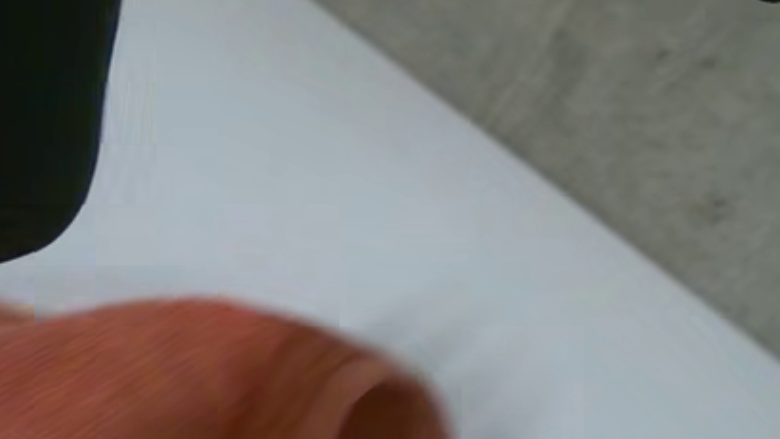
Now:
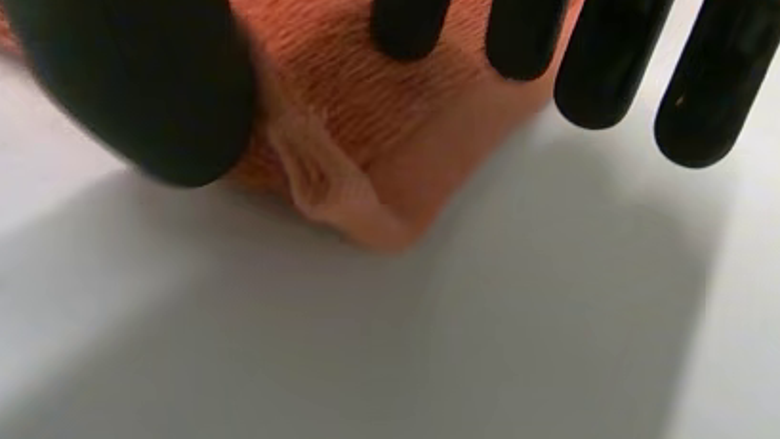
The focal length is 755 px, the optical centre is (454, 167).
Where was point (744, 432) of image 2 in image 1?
out of view
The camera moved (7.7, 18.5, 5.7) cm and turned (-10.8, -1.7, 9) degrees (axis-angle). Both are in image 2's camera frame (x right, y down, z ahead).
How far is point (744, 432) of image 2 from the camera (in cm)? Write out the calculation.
Same point in image 1: out of view, so can't triangulate
Estimated depth ≈ 20.4 cm
